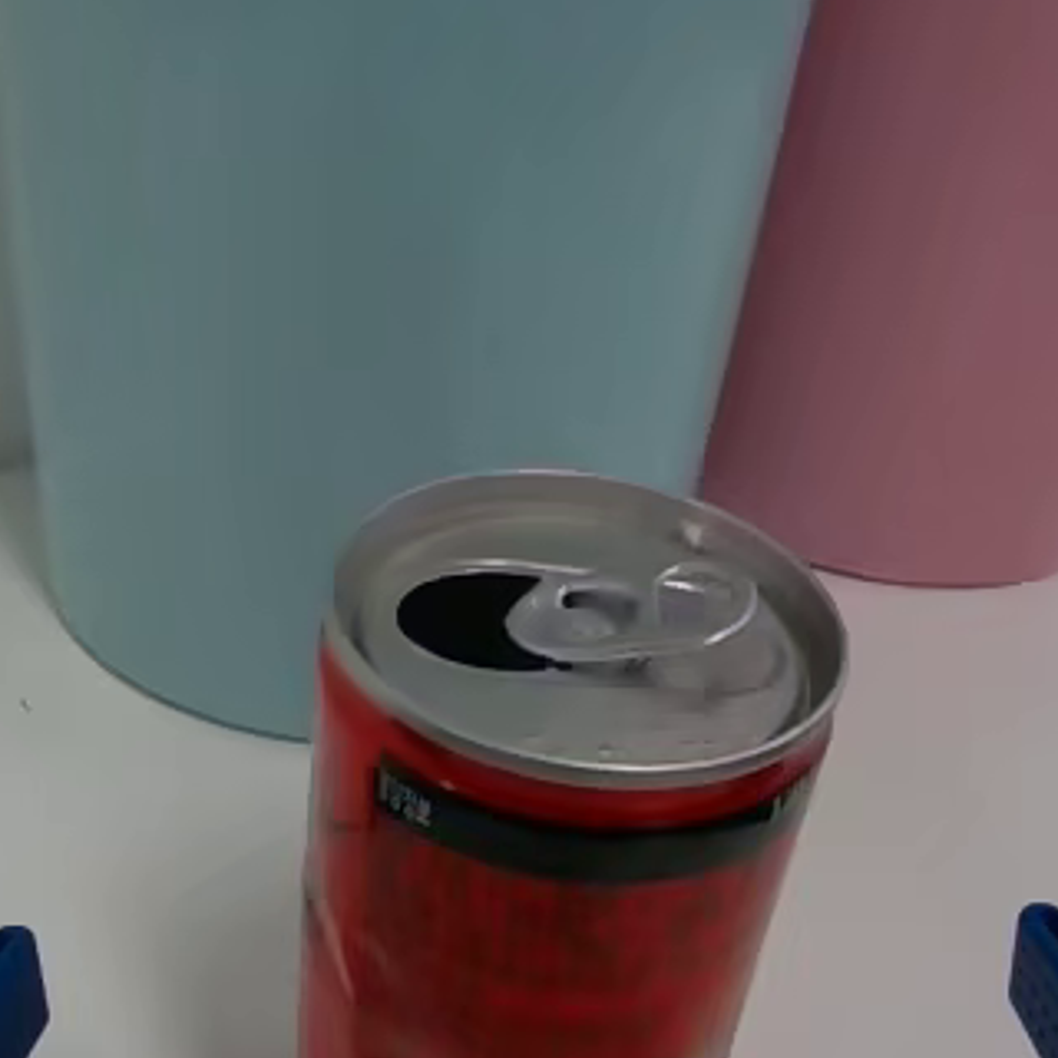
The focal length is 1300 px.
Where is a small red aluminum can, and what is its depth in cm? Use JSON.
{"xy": [567, 947], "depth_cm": 12.0}
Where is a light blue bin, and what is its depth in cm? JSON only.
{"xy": [418, 21], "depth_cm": 19.0}
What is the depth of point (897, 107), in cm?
28.7
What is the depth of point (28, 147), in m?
0.226
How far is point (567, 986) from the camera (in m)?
0.122
